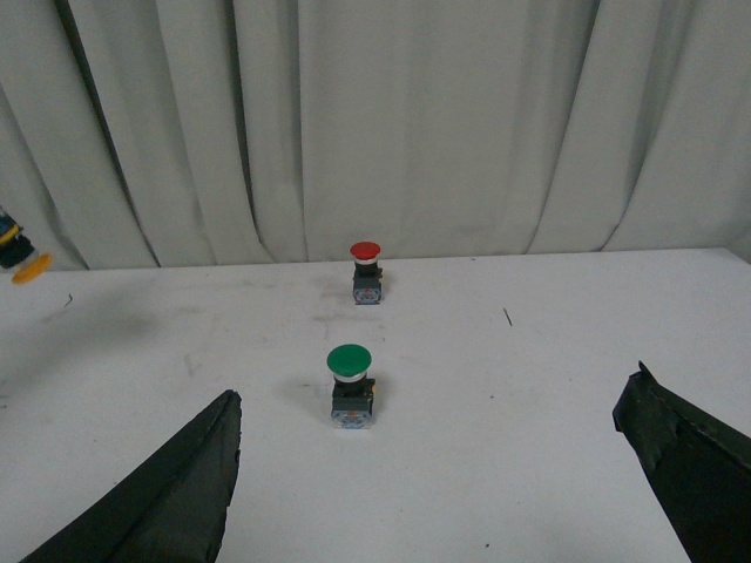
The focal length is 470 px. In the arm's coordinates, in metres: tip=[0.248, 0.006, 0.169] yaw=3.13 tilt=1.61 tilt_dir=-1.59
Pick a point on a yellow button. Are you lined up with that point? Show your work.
Yellow button: at (26, 272)
Going straight down, the gripper lands: below the image
Gap right in the image ~ -0.323 m
Gap up in the image ~ 0.292 m
Image right, in the arm's axes = (cos(yaw), sin(yaw)) = (cos(3.13), sin(3.13)) = (-1.000, 0.012)
Image up, in the arm's axes = (-sin(yaw), cos(yaw)) = (-0.012, -1.000)
Move = gap right * image right + gap up * image up = -0.323 * (-1.000, 0.012) + 0.292 * (-0.012, -1.000) = (0.319, -0.296) m
Goal = tip + move = (0.248, 0.006) + (0.319, -0.296) = (0.567, -0.290) m
Length of the move = sqrt(0.319**2 + (-0.296)**2) = 0.435 m
Lined up (within 0.02 m)? 0.435 >= 0.02, so no
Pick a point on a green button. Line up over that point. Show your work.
Green button: at (350, 380)
Going straight down, the gripper lands: below the image
Gap right in the image ~ -0.036 m
Gap up in the image ~ 0.233 m
Image right, in the arm's axes = (cos(yaw), sin(yaw)) = (cos(3.13), sin(3.13)) = (-1.000, 0.012)
Image up, in the arm's axes = (-sin(yaw), cos(yaw)) = (-0.012, -1.000)
Move = gap right * image right + gap up * image up = -0.036 * (-1.000, 0.012) + 0.233 * (-0.012, -1.000) = (0.033, -0.233) m
Goal = tip + move = (0.248, 0.006) + (0.033, -0.233) = (0.281, -0.227) m
Length of the move = sqrt(0.033**2 + (-0.233)**2) = 0.235 m
Already lined up (within 0.02 m)? 0.235 >= 0.02, so no
